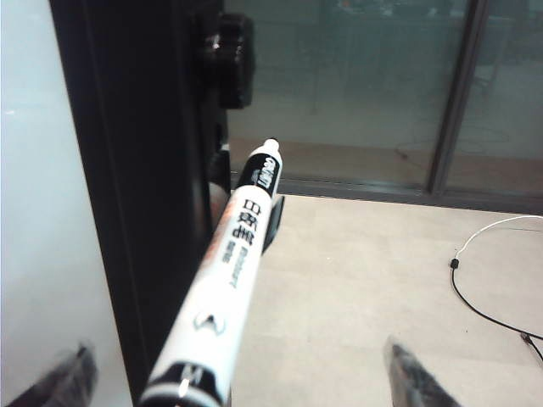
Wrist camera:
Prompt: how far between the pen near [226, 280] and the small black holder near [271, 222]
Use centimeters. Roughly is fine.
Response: 4

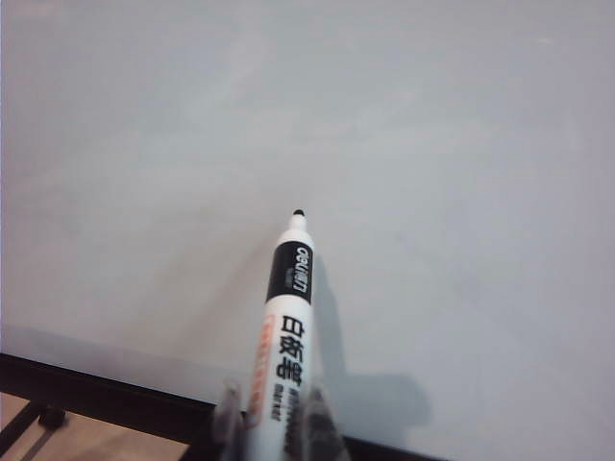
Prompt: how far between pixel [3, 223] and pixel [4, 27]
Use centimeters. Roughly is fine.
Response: 19

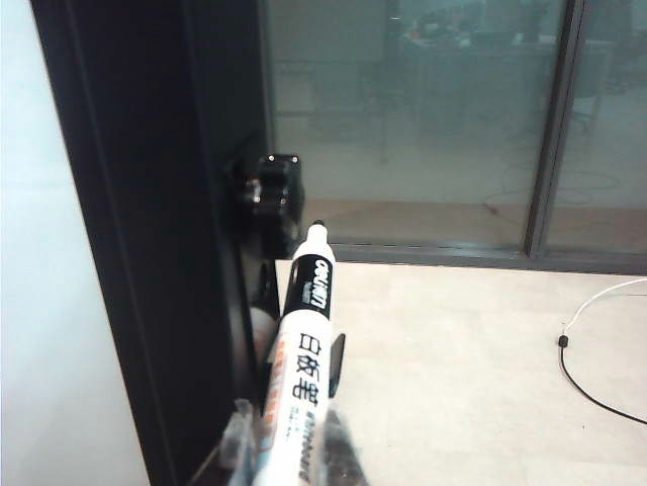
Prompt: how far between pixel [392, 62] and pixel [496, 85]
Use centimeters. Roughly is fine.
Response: 39

